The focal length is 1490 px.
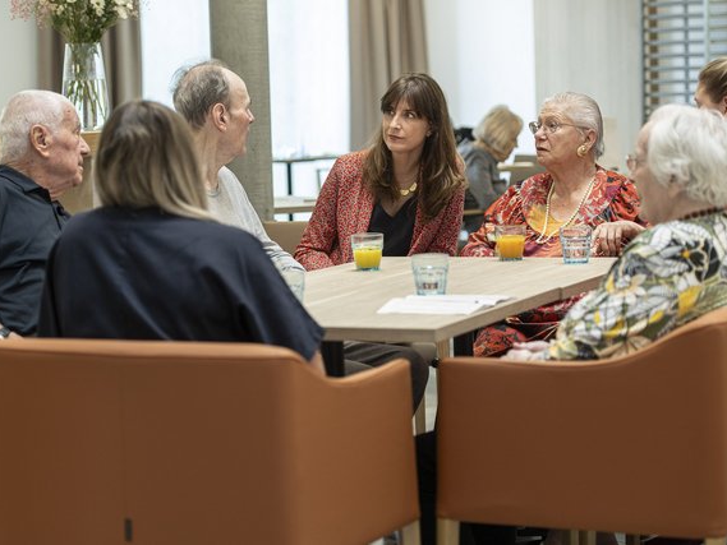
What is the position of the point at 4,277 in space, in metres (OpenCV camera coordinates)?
(-0.89, 0.01, 3.69)

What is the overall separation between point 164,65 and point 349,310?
8250 mm

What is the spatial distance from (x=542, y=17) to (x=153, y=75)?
328 centimetres

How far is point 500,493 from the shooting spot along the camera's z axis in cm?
293

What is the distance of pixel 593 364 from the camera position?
2796mm

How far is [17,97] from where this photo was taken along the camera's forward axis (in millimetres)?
3863

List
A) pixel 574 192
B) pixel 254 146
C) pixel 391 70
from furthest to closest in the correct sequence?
pixel 391 70 → pixel 254 146 → pixel 574 192

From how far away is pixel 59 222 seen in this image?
151 inches

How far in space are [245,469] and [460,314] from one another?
742 millimetres

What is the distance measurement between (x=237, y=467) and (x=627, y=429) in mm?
766

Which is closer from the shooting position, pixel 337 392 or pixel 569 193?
pixel 337 392

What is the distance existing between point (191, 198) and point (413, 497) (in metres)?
0.75

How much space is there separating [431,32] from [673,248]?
10.1 metres

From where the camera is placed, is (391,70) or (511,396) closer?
(511,396)

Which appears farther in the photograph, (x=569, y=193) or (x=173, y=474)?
(x=569, y=193)

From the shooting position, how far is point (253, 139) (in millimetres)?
6520

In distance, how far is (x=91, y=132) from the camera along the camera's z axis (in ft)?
16.8

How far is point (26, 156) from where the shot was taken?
380 centimetres

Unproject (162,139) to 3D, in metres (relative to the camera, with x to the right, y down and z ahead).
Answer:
(-0.36, -0.24, 2.65)

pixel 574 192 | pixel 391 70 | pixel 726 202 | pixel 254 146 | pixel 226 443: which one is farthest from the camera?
pixel 391 70

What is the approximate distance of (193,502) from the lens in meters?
2.55

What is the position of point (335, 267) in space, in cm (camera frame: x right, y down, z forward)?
(-8, -1, 415)

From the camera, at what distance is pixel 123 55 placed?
10745 mm
